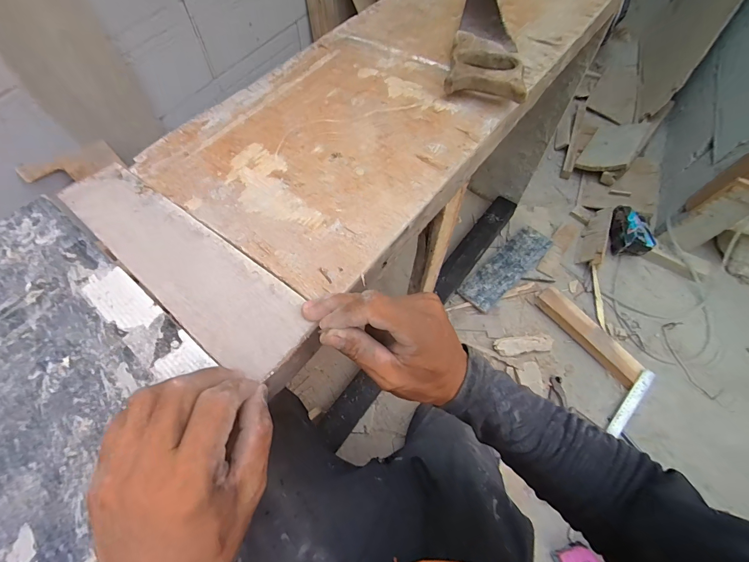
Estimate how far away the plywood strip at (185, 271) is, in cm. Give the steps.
Opposite edges: (98, 172), (287, 355)
Actual size: about 25.1 cm
Size in the image = sqrt((287 - 98)^2 + (355 - 172)^2) = 263 px
Focal length: about 350 px
Distance = focal length * actual size / size in the image = 350 * 25.1 / 263 = 33.4 cm
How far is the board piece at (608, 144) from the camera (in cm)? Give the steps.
Opposite edges: (574, 168), (650, 123)
Actual size: about 30.5 cm
Size in the image = sqrt((650 - 574)^2 + (168 - 123)^2) = 88 px
Distance = focal length * actual size / size in the image = 350 * 30.5 / 88 = 121.3 cm
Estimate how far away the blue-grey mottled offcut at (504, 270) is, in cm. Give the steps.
Opposite edges: (469, 302), (542, 234)
Actual size: about 29.2 cm
Size in the image = sqrt((542 - 469)^2 + (302 - 234)^2) = 100 px
Distance = focal length * actual size / size in the image = 350 * 29.2 / 100 = 102.2 cm
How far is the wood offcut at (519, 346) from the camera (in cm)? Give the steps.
Opposite edges: (492, 347), (553, 342)
Actual size: about 15.8 cm
Size in the image = sqrt((553 - 492)^2 + (347 - 342)^2) = 61 px
Distance = focal length * actual size / size in the image = 350 * 15.8 / 61 = 90.7 cm
